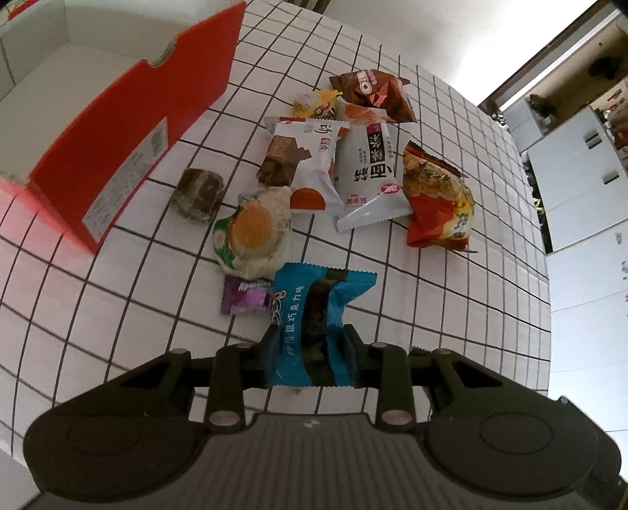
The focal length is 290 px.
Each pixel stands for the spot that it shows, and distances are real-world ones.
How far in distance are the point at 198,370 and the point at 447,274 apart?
0.864ft

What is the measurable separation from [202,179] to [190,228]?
37 mm

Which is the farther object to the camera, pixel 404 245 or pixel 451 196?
pixel 404 245

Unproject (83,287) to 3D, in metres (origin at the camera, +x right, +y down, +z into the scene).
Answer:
(-0.159, 0.018, 0.159)

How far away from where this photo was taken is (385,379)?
7.6 centimetres

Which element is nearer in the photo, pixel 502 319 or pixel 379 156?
pixel 379 156

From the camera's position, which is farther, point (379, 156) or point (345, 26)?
point (345, 26)

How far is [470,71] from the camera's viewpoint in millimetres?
873

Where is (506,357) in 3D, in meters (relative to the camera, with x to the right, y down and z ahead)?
(0.236, 0.117, 0.284)

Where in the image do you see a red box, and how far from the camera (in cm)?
(130, 130), 13.9 cm

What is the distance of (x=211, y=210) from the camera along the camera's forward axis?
194 millimetres

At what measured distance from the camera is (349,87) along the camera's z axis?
0.857ft

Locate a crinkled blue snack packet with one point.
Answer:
[314, 314]

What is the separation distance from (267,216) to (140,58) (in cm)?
25.0

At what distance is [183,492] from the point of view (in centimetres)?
3.6

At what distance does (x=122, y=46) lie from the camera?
0.206 meters

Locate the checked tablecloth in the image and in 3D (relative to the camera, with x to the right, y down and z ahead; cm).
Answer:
(451, 314), at (14.1, 5.3, 26.7)

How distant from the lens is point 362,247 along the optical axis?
0.821 feet

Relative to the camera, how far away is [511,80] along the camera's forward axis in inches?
77.10

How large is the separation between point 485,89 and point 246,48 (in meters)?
1.142
